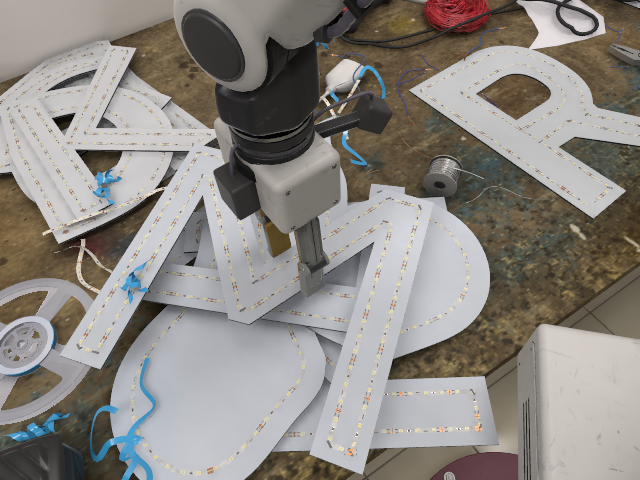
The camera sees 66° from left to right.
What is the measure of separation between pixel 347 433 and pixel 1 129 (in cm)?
73.0

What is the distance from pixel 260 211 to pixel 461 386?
0.934 feet

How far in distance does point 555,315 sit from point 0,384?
0.644m

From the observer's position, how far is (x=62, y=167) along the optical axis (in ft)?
2.378

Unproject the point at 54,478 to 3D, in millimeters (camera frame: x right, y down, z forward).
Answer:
(-240, 216, 444)

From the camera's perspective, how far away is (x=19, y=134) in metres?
0.774

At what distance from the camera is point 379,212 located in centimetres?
57.7

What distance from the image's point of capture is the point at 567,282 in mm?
597

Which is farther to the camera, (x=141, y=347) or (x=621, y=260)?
(x=621, y=260)

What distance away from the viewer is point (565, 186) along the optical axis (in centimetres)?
67.9

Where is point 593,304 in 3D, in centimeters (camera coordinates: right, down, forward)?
(79.3, 18.7, 142.5)

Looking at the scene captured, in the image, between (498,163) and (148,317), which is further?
(498,163)

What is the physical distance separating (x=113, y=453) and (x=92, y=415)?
0.051 m

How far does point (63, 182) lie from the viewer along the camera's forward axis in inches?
27.86

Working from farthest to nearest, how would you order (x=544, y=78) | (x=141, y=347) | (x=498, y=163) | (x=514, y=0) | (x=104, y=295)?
(x=514, y=0)
(x=544, y=78)
(x=498, y=163)
(x=141, y=347)
(x=104, y=295)

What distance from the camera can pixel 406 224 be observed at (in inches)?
22.27

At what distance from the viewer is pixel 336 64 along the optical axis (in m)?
0.865

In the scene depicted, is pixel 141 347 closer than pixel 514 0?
Yes

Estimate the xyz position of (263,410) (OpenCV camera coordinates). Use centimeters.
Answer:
(-5.9, 17.9, 51.7)

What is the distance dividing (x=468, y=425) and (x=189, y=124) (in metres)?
0.595

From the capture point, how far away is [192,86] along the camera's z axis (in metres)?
0.851

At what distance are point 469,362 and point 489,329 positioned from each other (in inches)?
1.93

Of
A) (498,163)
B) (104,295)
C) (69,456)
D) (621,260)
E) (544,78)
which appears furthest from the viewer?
(544,78)
